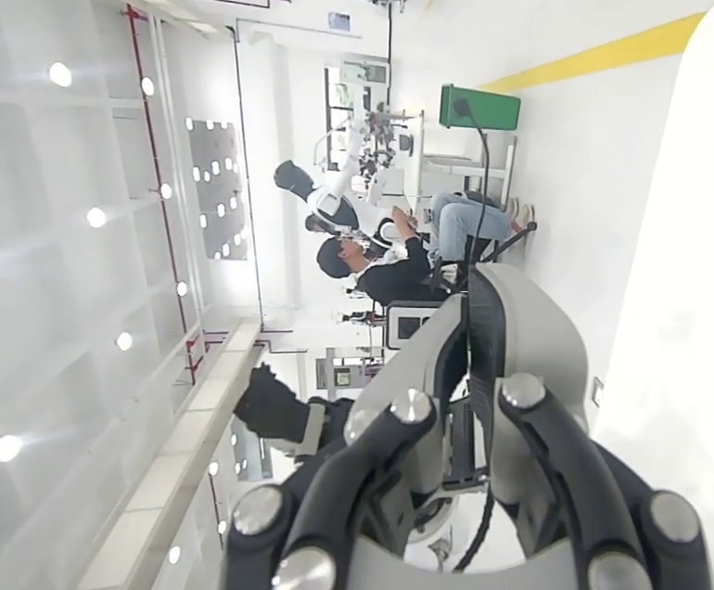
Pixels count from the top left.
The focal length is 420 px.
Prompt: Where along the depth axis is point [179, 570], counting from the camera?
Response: around 5.83 m

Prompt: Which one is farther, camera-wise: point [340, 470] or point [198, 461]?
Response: point [198, 461]

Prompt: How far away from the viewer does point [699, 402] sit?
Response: around 0.29 m

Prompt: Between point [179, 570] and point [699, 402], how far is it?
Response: around 6.83 m

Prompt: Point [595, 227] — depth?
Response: around 1.53 m

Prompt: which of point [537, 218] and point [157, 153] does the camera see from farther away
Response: point [157, 153]

